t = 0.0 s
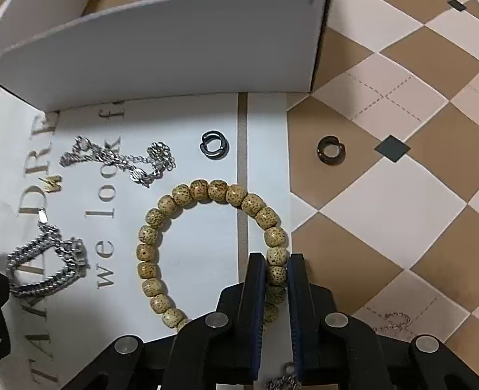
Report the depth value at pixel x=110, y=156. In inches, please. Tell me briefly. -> Its depth is about 6.0 inches.
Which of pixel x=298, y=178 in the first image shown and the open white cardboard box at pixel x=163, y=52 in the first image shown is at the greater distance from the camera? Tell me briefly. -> Pixel x=298, y=178 in the first image shown, by depth.
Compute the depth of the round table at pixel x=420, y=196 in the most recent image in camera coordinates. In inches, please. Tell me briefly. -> The depth is 4.9 inches.
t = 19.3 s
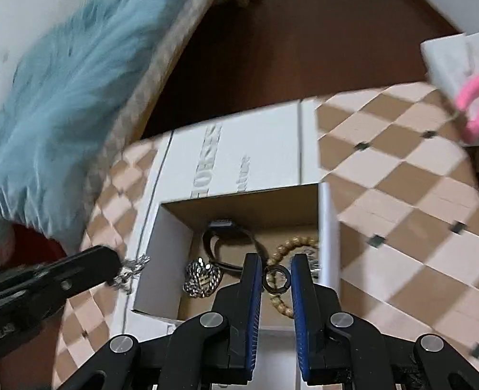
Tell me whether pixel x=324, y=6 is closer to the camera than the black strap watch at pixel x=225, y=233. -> no
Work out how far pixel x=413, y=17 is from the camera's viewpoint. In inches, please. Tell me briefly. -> Roughly 43.5 inches from the viewpoint.
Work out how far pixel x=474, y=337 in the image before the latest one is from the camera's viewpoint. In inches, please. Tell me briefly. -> Its depth is about 4.2 inches.
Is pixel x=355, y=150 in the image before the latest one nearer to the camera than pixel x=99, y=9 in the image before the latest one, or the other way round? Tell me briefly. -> It looks like pixel x=355, y=150 in the image before the latest one is nearer.
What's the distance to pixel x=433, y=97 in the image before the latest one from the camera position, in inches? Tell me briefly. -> I'd say 5.2 inches.
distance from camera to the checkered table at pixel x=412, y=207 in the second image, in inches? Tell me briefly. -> Looks like 10.0 inches.
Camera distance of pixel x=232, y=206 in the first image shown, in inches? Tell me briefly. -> Close to 5.4 inches.
